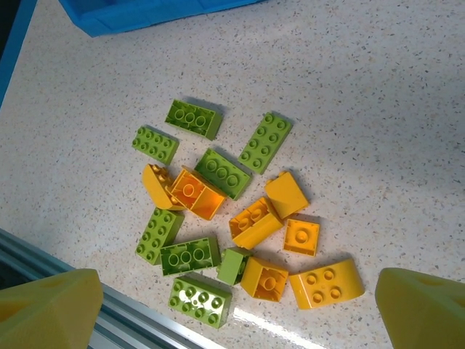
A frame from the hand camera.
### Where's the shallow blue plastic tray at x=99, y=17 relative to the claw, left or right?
left

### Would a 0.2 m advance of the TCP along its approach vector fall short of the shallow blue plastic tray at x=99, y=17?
Yes

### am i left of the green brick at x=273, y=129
Yes

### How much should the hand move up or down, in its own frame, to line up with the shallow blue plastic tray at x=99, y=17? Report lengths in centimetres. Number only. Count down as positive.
-9.8

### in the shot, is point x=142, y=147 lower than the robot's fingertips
No

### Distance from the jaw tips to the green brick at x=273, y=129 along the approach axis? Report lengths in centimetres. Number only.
23.2

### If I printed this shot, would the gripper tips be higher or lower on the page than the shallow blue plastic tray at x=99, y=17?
Lower

